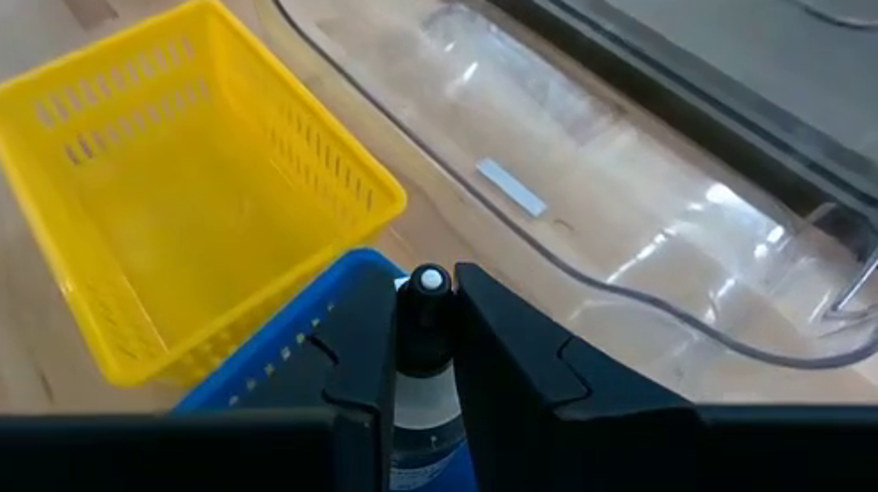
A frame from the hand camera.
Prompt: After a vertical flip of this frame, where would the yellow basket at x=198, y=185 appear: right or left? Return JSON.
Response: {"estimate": "left"}

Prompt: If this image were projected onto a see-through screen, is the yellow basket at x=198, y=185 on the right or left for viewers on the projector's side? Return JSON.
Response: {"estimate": "left"}

